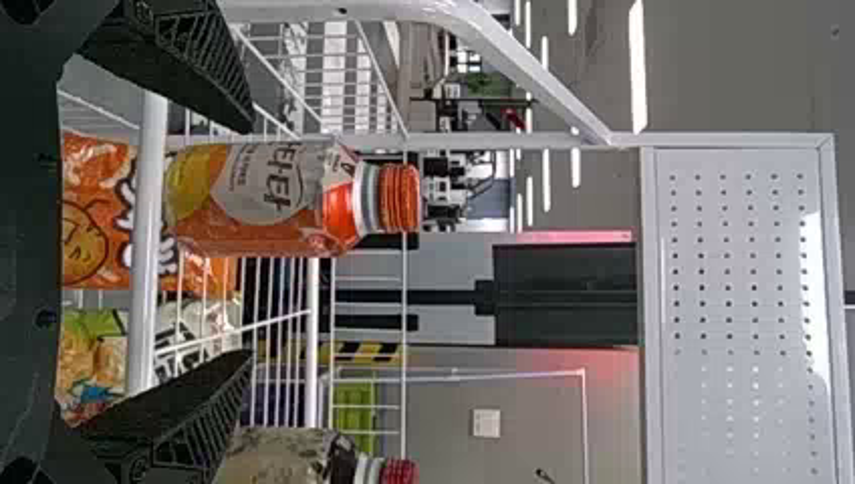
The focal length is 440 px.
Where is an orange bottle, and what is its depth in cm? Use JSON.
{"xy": [265, 198], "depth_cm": 21.7}
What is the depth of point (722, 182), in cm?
44.0
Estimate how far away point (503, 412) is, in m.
2.013
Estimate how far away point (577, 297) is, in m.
1.374
